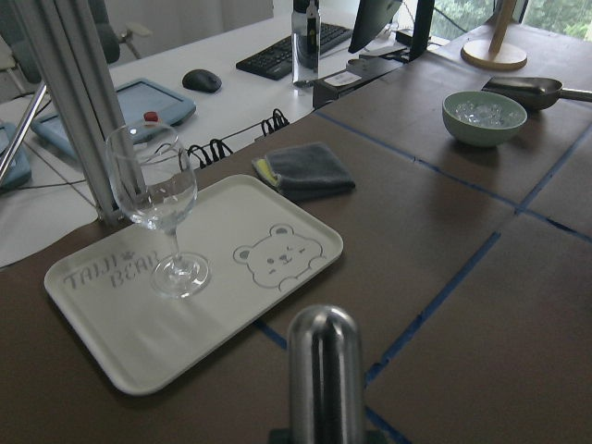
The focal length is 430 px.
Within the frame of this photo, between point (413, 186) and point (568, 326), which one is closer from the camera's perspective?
point (568, 326)

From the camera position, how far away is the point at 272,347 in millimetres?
448

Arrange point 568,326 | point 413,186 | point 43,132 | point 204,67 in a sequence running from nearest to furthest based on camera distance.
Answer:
point 568,326, point 413,186, point 43,132, point 204,67

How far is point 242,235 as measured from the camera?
56.4 cm

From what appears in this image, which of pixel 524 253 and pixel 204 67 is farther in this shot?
pixel 204 67

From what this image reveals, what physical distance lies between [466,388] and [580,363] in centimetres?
13.0

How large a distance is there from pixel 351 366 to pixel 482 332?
0.40 meters

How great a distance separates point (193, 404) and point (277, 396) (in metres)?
0.08

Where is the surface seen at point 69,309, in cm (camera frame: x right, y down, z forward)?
(-25.1, 9.4, 47.5)

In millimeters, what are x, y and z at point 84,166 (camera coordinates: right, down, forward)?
(-252, -68, 511)

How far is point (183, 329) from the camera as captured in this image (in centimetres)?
46.0

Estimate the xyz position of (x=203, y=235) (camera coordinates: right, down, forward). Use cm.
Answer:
(-12.2, 1.4, 56.4)

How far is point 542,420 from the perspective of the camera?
398mm

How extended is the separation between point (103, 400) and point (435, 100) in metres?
0.76

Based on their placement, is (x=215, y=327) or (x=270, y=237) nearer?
(x=215, y=327)

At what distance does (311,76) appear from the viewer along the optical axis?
3.597 ft

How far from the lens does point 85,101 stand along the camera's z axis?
0.47 meters

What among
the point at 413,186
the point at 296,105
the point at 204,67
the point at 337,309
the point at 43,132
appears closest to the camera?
the point at 337,309

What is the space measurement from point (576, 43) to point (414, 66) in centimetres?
48.1

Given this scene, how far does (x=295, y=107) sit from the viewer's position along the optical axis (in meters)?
1.04

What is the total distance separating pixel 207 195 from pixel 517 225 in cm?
43.4

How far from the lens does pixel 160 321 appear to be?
0.47 meters

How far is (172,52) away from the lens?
129.7 cm
